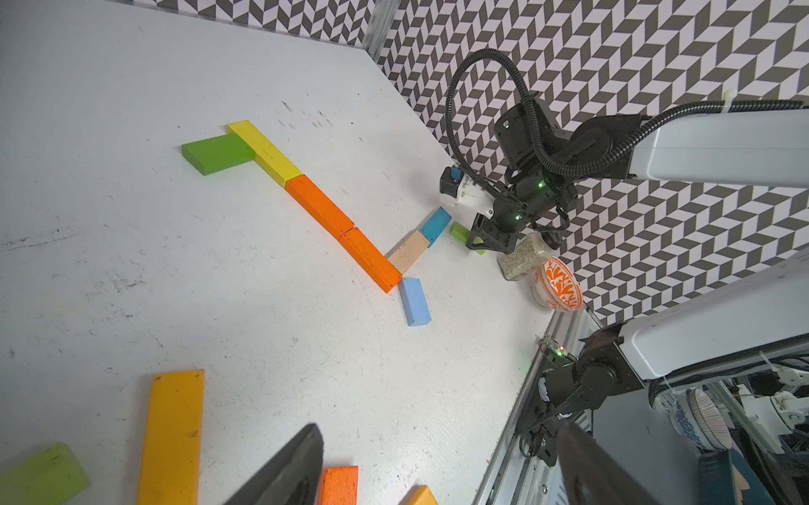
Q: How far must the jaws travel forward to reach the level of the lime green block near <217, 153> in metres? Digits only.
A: 0.267
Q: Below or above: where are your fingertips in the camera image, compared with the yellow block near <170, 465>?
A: above
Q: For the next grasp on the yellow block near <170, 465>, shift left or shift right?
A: left
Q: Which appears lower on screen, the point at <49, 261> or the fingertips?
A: the fingertips
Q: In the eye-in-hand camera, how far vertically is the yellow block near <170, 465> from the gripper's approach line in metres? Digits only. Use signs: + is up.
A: -0.106
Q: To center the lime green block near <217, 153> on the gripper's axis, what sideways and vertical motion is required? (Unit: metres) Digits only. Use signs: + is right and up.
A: (-0.229, 0.054)
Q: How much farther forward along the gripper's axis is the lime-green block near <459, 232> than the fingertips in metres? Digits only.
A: 0.429
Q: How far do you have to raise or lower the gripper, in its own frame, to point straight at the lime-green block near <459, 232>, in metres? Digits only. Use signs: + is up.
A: -0.092
